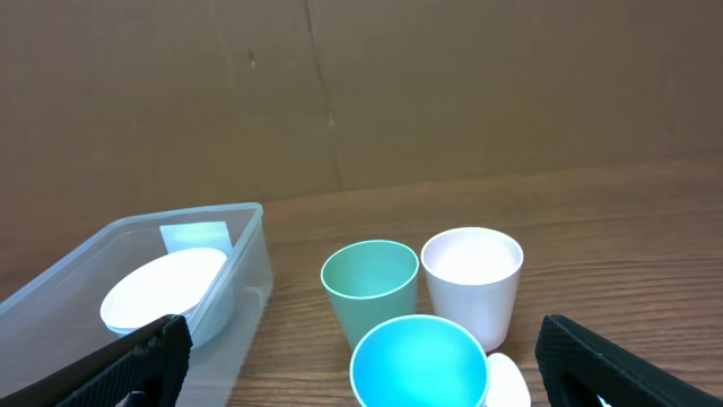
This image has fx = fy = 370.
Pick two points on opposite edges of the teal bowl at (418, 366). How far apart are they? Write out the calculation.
True span ≈ 7.6 cm
Edges: (351, 360), (486, 360)
Span in the image = 486 - 351 = 135 px
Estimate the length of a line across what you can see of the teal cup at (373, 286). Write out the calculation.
True span ≈ 7.5 cm
Edges: (332, 305), (418, 267)
Span in the image = √((418 - 332)² + (305 - 267)²) = 94 px
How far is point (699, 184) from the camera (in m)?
0.48
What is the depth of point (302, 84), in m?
0.56
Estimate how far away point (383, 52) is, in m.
0.53
